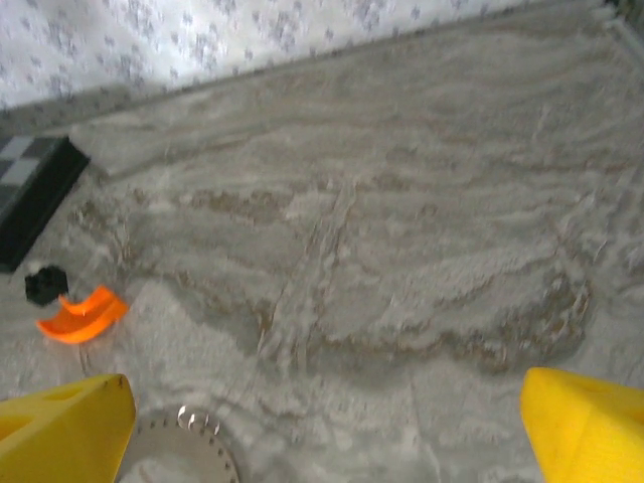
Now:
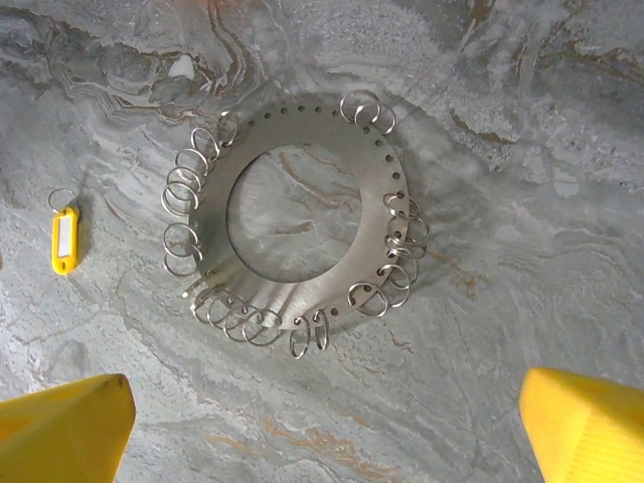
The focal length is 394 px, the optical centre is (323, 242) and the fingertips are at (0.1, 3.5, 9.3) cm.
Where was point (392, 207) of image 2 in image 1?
out of view
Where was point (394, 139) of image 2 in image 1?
[224, 433]
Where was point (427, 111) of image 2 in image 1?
[243, 405]
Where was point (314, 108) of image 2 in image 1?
[162, 421]
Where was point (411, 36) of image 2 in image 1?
[224, 350]
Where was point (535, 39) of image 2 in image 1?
[302, 337]
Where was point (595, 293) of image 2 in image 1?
out of view
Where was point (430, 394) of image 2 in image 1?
out of view
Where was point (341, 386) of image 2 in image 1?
out of view
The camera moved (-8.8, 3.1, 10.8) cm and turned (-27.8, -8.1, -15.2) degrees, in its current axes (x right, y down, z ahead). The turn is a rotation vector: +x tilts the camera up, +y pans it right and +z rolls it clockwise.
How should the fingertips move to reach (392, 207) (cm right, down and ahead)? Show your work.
Same point in image 1: out of view, so can't triangulate
Estimated depth ≈ 22.1 cm
Right of the camera = (x − centre x) × depth / focal length = (392 − 323) × 22.1 / 394 = 3.9 cm
Down from the camera = (y − centre y) × depth / focal length = (207 − 242) × 22.1 / 394 = -2.0 cm
Offset = (right, down, depth) − fingertips = (3.9, -2.0, 22.1) − (0.1, 3.5, 9.3) = (3.8, -5.5, 12.8) cm
Between the fingers? no
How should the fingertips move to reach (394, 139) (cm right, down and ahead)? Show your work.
Same point in image 1: (224, 433)
Lens distortion: small
With the camera's turn undone = (224, 433) rotated by (27.8, 8.1, 15.2) degrees = (271, 207)
Disparity in x = 271 − 394 = -123 px
Pixels from centre = 271 − 323 = -52 px
Depth = (focal length × move right − pixels from centre × move ahead) / disparity = (394 × (-8.8) − (-52) × 10.8) / (-123) = (-3467.2 − (-561.6)) / (-123) = -2905.6 / (-123) = 23.6 cm
Right of the camera = (x − centre x) × depth / focal length = (394 − 323) × 23.6 / 394 = 4.3 cm
Down from the camera = (y − centre y) × depth / focal length = (139 − 242) × 23.6 / 394 = -6.2 cm
Offset = (right, down, depth) − fingertips = (4.3, -6.2, 23.6) − (0.1, 3.5, 9.3) = (4.2, -9.7, 14.3) cm
Between the fingers? no
